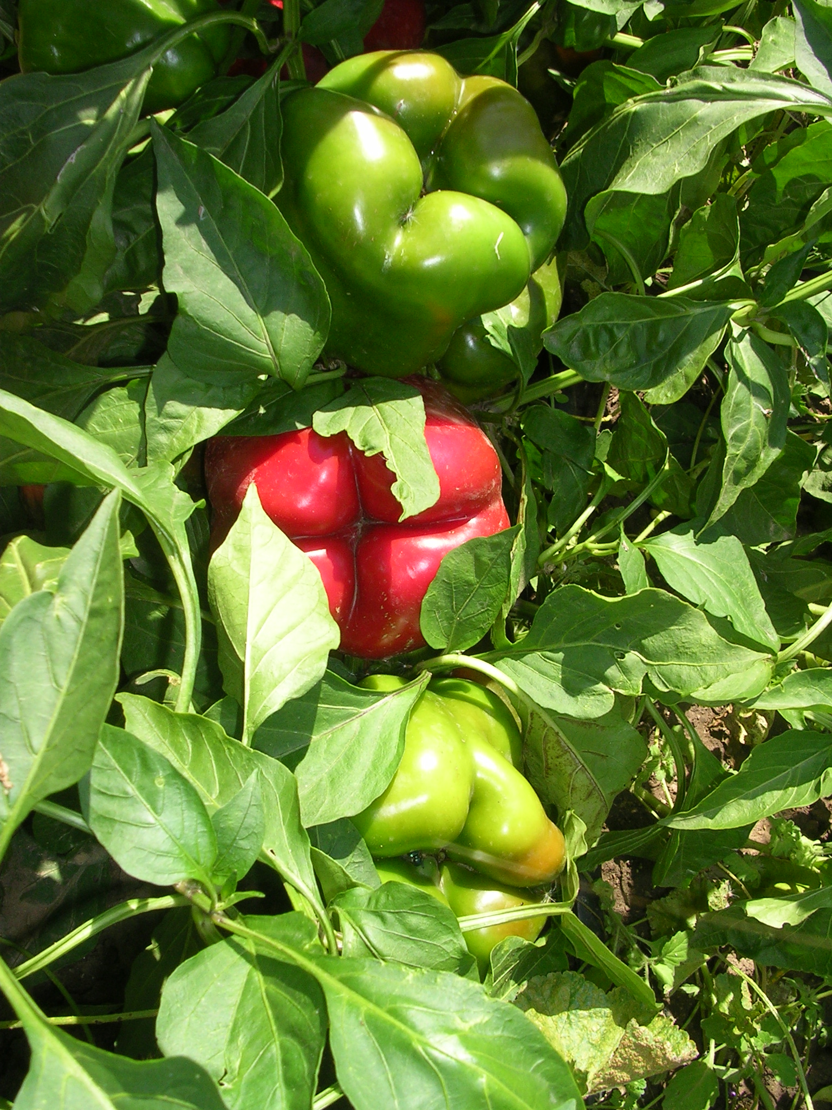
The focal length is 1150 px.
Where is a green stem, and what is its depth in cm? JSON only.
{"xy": [188, 608], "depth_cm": 31.7}
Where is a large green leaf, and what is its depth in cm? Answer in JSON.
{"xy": [625, 653], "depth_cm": 36.4}
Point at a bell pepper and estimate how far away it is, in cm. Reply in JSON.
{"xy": [415, 202], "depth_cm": 34.8}
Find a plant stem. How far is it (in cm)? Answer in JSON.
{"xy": [95, 928], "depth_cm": 27.9}
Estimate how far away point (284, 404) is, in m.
0.364
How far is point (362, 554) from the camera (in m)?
0.382
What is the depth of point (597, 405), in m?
0.498
